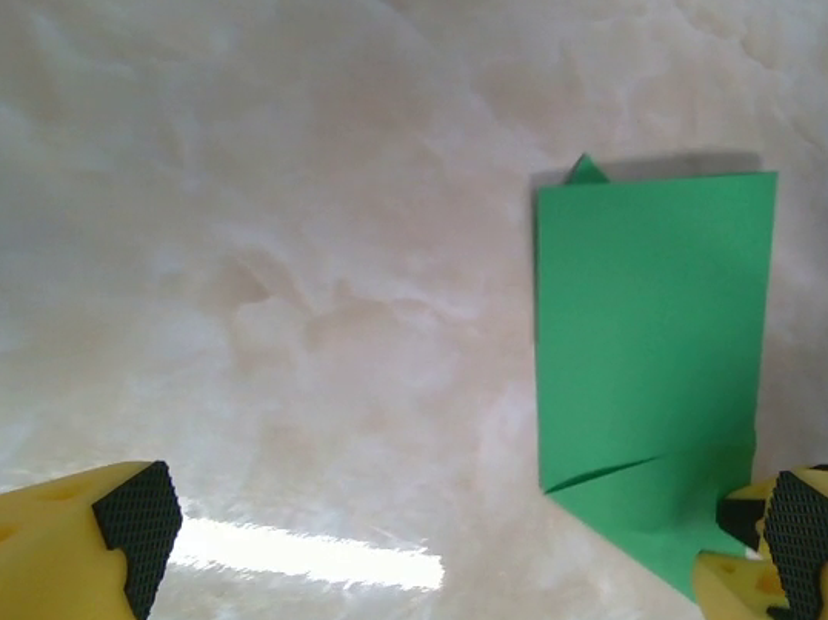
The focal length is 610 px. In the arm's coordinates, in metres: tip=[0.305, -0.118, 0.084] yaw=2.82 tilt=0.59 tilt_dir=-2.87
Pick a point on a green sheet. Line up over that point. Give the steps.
Green sheet: pixel (650, 270)
Spot straight below the gripper: (335, 374)
Error right in the picture ≈ 0.104 m
Error up in the picture ≈ 0.021 m
Picture right, in the arm's axes = (cos(yaw), sin(yaw)) = (cos(2.82), sin(2.82)) = (-0.949, 0.316)
Picture up, in the arm's axes = (-sin(yaw), cos(yaw)) = (-0.316, -0.949)
Move = error right * picture right + error up * picture up = 0.104 * (-0.949, 0.316) + 0.021 * (-0.316, -0.949) = (-0.105, 0.013) m
New position = tip + move = (0.305, -0.118) + (-0.105, 0.013) = (0.200, -0.105) m
Length of the move = sqrt((-0.105)^2 + 0.013^2) = 0.106 m
Lined up before the move (within 0.02 m)? 0.106 >= 0.02, so no
